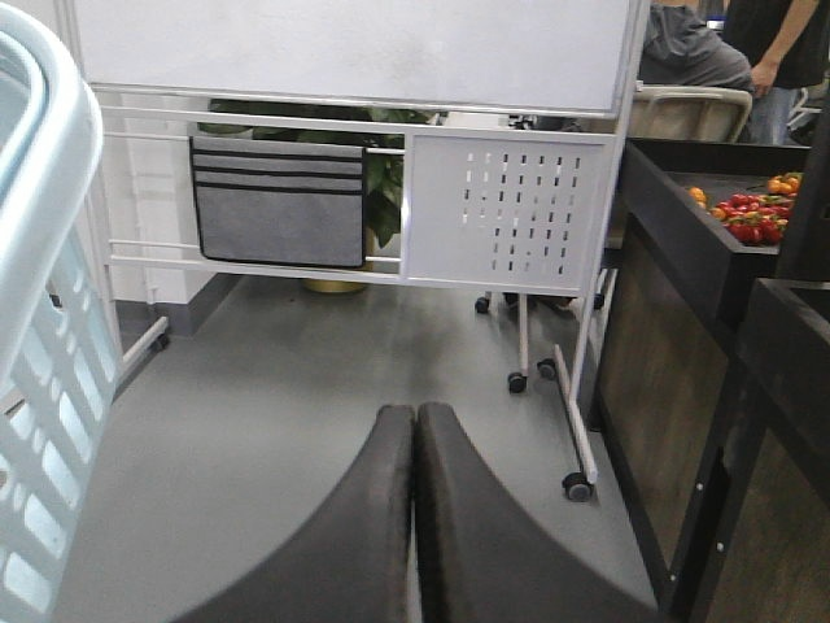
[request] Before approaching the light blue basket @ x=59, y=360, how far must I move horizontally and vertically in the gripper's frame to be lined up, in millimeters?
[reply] 125 millimeters to the left, then 35 millimeters down
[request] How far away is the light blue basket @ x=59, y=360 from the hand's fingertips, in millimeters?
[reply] ~169 millimeters
